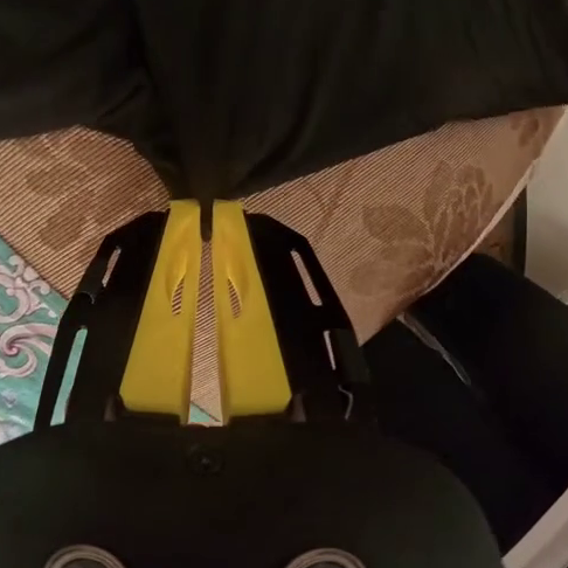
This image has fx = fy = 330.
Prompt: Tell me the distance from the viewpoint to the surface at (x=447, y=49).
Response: 7 inches

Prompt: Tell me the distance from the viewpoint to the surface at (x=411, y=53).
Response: 7 inches

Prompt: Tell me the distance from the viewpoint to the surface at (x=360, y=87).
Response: 7 inches

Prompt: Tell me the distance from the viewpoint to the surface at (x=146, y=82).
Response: 5 inches

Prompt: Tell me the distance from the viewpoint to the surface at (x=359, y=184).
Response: 9 inches

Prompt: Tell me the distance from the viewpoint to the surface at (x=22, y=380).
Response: 7 inches

